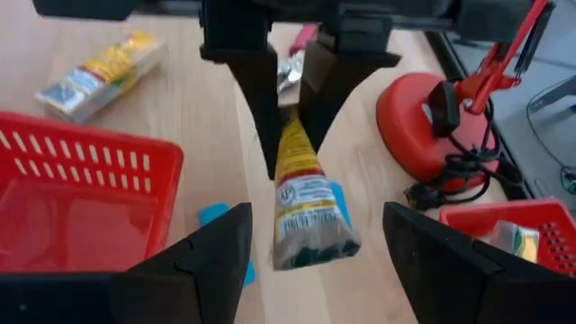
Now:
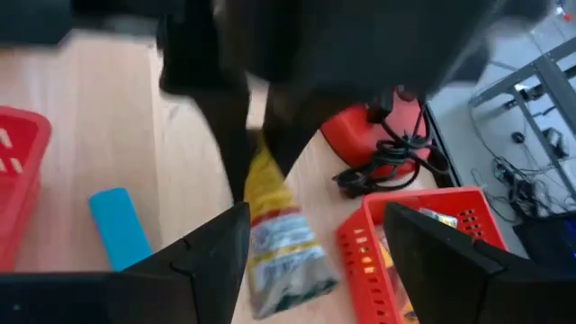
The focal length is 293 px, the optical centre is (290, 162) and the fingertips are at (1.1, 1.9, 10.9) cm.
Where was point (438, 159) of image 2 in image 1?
[510, 172]
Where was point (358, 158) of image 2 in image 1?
[427, 173]
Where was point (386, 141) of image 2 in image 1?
[454, 155]
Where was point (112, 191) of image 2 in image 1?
[216, 205]
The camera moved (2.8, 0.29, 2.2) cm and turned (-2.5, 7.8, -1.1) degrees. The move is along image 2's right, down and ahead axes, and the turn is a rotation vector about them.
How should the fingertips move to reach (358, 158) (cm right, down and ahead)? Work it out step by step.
Match in image 1: (427, 173)
Lens distortion: small
Corrected for the turn = (427, 173) rotated by (2.5, -7.8, 1.1) degrees = (381, 162)
Parallax in x = 381 - 358 = 23 px
Pixels from centre = 381 - 290 = 91 px
Depth = (focal length * move right - pixels from centre * move ahead) / parallax = (293 * 2.8 - 91 * 2.2) / 23 = (820.4 - 200.2) / 23 = 620.2 / 23 = 27.0 cm
Right of the camera = (x - centre x) * depth / focal length = (358 - 290) * 27.0 / 293 = 6.3 cm
Down from the camera = (y - centre y) * depth / focal length = (158 - 162) * 27.0 / 293 = -0.4 cm
From the fingertips = (right, down, depth) - fingertips = (6.3, -0.4, 27.0) - (1.1, 1.9, 10.9) = (5.2, -2.3, 16.1) cm
Is that point where the fingertips would close? no
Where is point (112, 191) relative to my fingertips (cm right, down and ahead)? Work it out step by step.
Match in image 1: (216, 205)
Lens distortion: small
Corrected for the turn = (216, 205) rotated by (2.5, -7.8, 1.1) degrees = (172, 192)
Parallax in x = 172 - 112 = 60 px
Pixels from centre = 172 - 290 = -118 px
Depth = (focal length * move right - pixels from centre * move ahead) / parallax = (293 * 2.8 - (-118) * 2.2) / 60 = (820.4 - (-259.6)) / 60 = 1080 / 60 = 18.0 cm
Right of the camera = (x - centre x) * depth / focal length = (112 - 290) * 18.0 / 293 = -10.9 cm
Down from the camera = (y - centre y) * depth / focal length = (191 - 162) * 18.0 / 293 = 1.8 cm
From the fingertips = (right, down, depth) - fingertips = (-10.9, 1.8, 18.0) - (1.1, 1.9, 10.9) = (-12.0, -0.1, 7.1) cm
Is that point where the fingertips would close? no
